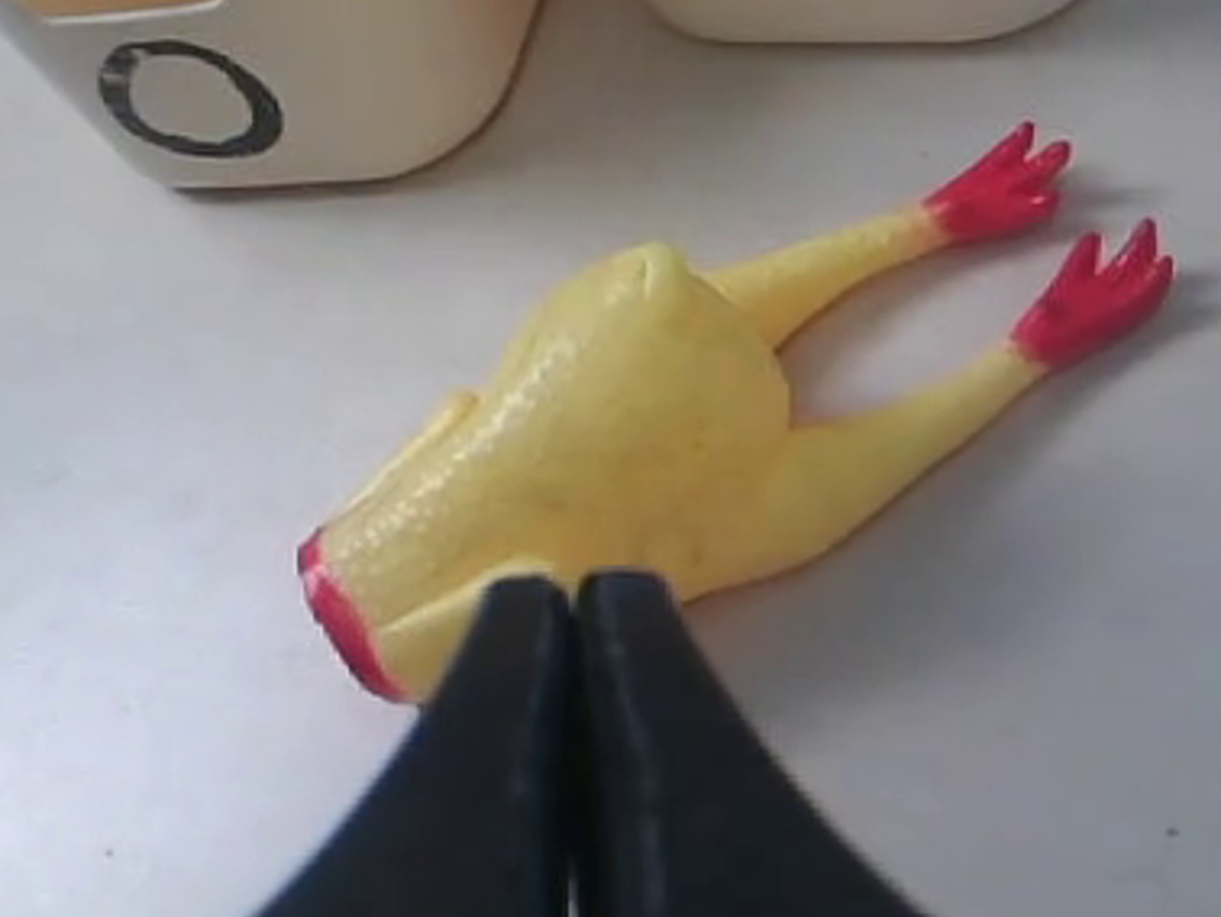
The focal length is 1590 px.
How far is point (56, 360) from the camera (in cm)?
53.3
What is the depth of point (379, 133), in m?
0.51
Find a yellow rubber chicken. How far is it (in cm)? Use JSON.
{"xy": [631, 437], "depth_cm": 36.6}
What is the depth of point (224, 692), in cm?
42.7
